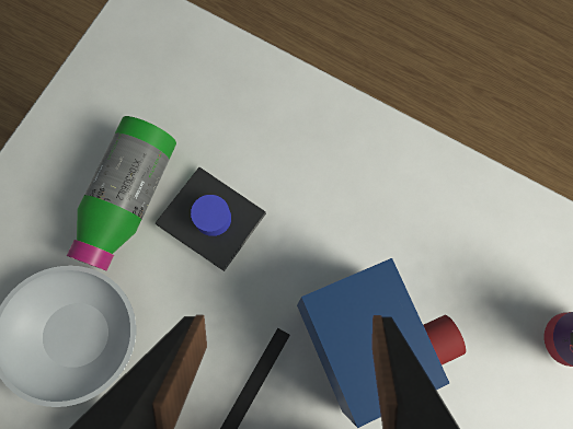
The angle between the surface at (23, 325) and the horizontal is 37 deg.
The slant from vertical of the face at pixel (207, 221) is 90 deg.
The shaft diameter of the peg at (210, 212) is 2.9 cm.
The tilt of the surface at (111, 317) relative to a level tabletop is 29 deg.
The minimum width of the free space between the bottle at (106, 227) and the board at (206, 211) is 1.0 cm.
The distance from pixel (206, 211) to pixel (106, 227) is 7.2 cm.
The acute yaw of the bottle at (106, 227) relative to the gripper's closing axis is 70 deg.
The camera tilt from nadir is 14 deg.
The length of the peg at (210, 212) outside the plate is 1.8 cm.
